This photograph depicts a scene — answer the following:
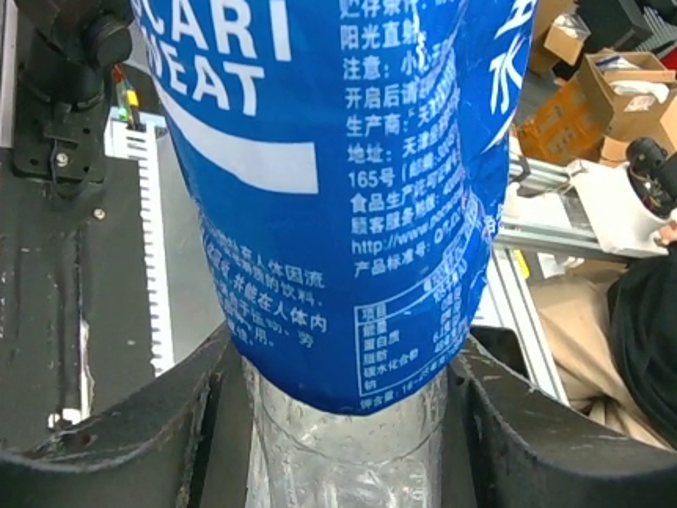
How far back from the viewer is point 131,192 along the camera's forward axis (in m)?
0.529

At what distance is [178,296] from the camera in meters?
0.509

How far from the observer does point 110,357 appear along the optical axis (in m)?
0.455

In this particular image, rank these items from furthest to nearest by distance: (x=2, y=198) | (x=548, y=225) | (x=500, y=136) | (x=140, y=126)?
(x=548, y=225), (x=140, y=126), (x=2, y=198), (x=500, y=136)

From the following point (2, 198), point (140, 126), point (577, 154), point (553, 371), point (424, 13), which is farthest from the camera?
point (577, 154)

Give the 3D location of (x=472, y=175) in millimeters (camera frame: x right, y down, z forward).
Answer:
(18, -11, 83)

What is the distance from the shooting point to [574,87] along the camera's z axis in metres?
2.412

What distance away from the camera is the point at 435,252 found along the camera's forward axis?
7.6 centimetres

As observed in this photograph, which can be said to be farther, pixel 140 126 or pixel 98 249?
pixel 140 126

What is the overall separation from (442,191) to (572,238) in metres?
0.834

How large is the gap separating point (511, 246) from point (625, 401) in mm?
296

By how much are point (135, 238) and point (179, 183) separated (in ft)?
0.252

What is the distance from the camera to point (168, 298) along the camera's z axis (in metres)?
0.503

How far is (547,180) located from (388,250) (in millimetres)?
883

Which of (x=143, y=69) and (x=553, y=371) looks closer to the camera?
(x=143, y=69)

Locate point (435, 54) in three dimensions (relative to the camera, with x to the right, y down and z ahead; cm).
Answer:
(1.0, -2.0, 6.1)

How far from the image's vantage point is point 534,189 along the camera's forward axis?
2.915 feet

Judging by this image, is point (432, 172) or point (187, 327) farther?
point (187, 327)

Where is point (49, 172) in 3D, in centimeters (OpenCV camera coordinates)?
(-23.1, -6.5, 49.1)

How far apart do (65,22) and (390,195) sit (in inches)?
17.52

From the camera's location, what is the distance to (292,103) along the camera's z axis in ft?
0.197

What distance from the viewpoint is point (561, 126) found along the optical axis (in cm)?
243.5

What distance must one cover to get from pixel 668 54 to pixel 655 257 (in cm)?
295.5
